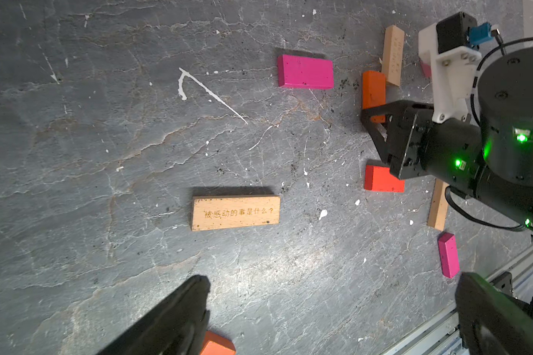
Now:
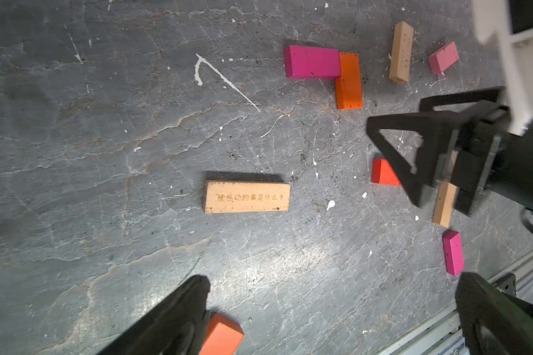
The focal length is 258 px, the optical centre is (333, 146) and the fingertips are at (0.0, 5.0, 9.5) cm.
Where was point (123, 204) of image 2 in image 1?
[106, 226]
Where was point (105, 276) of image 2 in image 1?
[90, 300]
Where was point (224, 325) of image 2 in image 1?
[214, 342]
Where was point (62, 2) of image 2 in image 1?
[35, 21]
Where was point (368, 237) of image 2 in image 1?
[361, 245]
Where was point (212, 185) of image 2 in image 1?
[198, 202]
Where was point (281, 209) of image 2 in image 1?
[271, 222]
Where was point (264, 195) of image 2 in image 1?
[253, 210]
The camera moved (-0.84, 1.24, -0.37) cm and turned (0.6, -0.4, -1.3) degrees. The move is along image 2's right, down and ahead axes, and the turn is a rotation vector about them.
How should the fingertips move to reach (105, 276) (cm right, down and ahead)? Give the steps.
Match in image 1: (90, 300)
Lens distortion: small
Without the rotation = (90, 300) rotated by (-0.6, 0.4, 1.3) degrees = (88, 297)
Parallax in y = 297 - 276 = 21 px
Pixels from centre = 297 - 146 = 151 px
Depth = (focal length * move down - pixels from centre * move ahead) / parallax = (258 * 1.24 - 151 * (-0.37)) / 21 = (319.92 - (-55.87)) / 21 = 375.79 / 21 = 17.9 cm
Right of the camera: about -15.9 cm
Down from the camera: about 8.5 cm
From the fingertips = (right, down, depth) - fingertips = (-15.9, 8.5, 17.9) - (0.0, 5.0, 9.5) = (-15.9, 3.5, 8.4) cm
Is that point where the fingertips would close? no
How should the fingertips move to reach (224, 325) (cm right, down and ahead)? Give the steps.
Match in image 1: (214, 342)
Lens distortion: small
Without the rotation = (214, 342) rotated by (-0.6, 0.4, 1.3) degrees = (211, 343)
Parallax in y = 343 - 325 = 18 px
Pixels from centre = 343 - 146 = 197 px
Depth = (focal length * move down - pixels from centre * move ahead) / parallax = (258 * 1.24 - 197 * (-0.37)) / 18 = (319.92 - (-72.89)) / 18 = 392.81 / 18 = 21.8 cm
Right of the camera: about -9.3 cm
Down from the camera: about 14.2 cm
From the fingertips = (right, down, depth) - fingertips = (-9.3, 14.2, 21.8) - (0.0, 5.0, 9.5) = (-9.3, 9.2, 12.3) cm
Is that point where the fingertips would close? no
